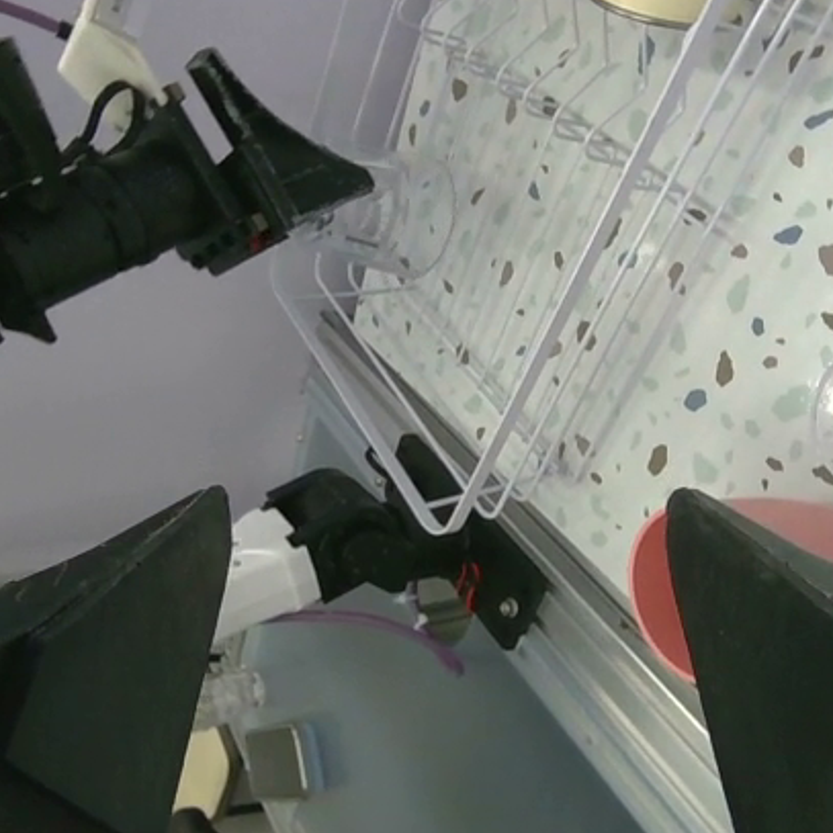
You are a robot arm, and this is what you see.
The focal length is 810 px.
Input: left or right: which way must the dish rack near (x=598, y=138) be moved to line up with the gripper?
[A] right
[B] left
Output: [B]
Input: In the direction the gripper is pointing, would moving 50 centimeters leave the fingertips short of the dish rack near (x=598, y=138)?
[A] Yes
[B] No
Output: [B]
